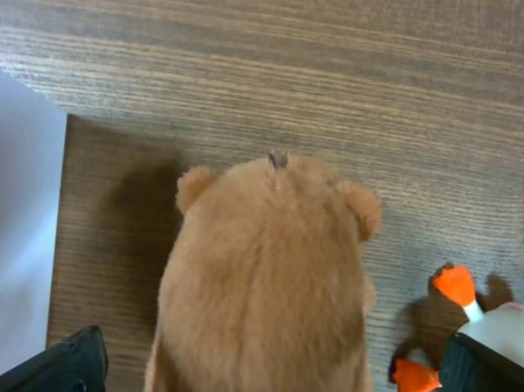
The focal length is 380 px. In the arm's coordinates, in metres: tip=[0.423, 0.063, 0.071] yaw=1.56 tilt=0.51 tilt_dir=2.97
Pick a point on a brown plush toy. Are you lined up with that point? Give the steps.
Brown plush toy: pixel (259, 355)
Spot straight below the gripper: (279, 346)
Error right in the picture ≈ -0.005 m
Error up in the picture ≈ 0.000 m
Picture right, in the arm's axes = (cos(yaw), sin(yaw)) = (cos(1.56), sin(1.56)) = (0.011, 1.000)
Picture up, in the arm's axes = (-sin(yaw), cos(yaw)) = (-1.000, 0.011)
Move = error right · picture right + error up · picture up = -0.005 · (0.011, 1.000) + 0.000 · (-1.000, 0.011) = (0.000, -0.005) m
Goal = tip + move = (0.423, 0.063) + (0.000, -0.005) = (0.423, 0.058) m
Distance to move = √(0.000² + (-0.005)²) = 0.005 m
Lined up (within 0.02 m)? 0.005 < 0.02, so yes
